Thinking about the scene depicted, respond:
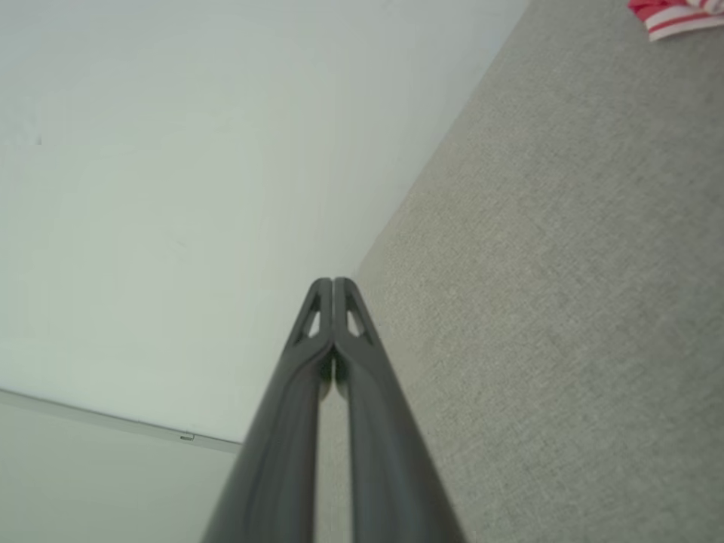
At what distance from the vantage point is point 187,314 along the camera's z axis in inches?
30.09

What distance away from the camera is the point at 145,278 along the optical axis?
70.4cm

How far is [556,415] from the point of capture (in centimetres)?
16.9

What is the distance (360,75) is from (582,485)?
547mm

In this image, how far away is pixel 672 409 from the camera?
135 mm

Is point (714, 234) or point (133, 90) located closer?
point (714, 234)

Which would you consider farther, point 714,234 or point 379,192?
point 379,192

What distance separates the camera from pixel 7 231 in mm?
609

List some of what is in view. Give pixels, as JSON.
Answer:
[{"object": "shirt", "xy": [700, 16]}]

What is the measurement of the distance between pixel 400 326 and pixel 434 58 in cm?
43.2

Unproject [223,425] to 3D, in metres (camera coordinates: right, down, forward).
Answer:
(-0.394, 0.439, 1.015)

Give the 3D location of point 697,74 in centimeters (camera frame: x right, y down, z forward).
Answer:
(14.6, -8.6, 16.3)

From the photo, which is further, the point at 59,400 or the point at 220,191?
the point at 59,400

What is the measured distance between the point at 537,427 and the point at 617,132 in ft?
0.487

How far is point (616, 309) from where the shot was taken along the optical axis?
0.530ft

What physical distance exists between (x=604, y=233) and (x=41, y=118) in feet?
2.391

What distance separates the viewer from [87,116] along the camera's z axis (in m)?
0.522

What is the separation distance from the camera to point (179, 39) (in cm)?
48.6
